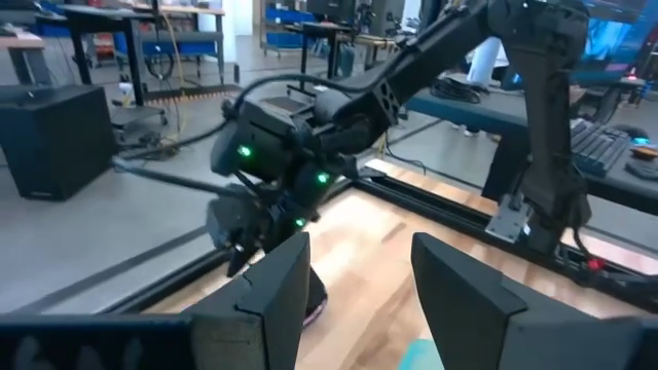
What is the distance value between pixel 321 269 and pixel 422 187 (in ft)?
1.142

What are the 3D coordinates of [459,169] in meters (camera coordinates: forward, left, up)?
(2.998, -1.146, 0.172)

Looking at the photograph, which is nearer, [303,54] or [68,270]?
[68,270]

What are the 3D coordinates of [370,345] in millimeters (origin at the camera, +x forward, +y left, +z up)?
(387, -45, -184)

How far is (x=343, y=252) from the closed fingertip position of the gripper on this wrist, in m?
0.431

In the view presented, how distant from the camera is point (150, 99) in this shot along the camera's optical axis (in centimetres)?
335.5

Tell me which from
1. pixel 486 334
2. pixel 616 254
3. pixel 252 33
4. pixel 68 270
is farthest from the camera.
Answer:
pixel 252 33

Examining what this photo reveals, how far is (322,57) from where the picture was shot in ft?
16.708

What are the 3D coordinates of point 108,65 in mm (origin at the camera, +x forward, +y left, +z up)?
(4043, 2742, 1508)

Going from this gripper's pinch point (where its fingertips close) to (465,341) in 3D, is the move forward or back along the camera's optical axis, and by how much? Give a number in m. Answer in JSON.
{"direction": "back", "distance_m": 0.037}

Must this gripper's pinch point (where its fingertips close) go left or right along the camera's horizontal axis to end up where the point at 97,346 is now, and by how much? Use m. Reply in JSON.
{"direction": "left", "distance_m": 0.036}

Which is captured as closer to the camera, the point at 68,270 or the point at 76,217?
the point at 68,270

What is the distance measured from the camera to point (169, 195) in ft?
7.021

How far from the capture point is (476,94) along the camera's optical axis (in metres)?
1.000

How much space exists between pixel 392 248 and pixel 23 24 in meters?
2.948

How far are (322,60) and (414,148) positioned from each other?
2.551 m

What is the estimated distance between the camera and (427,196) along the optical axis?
690 millimetres

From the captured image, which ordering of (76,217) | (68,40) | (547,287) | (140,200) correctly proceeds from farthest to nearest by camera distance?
(68,40) → (140,200) → (76,217) → (547,287)

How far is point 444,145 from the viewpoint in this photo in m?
3.478

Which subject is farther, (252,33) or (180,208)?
(252,33)

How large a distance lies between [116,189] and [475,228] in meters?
2.253

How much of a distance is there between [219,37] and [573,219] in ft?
16.098

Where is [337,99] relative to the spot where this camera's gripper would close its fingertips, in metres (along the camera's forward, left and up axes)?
(0.243, 0.004, 0.113)

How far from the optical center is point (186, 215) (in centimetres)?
197.9

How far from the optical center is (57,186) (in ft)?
6.231

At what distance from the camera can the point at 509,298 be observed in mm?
63

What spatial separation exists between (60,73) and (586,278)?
3.321m
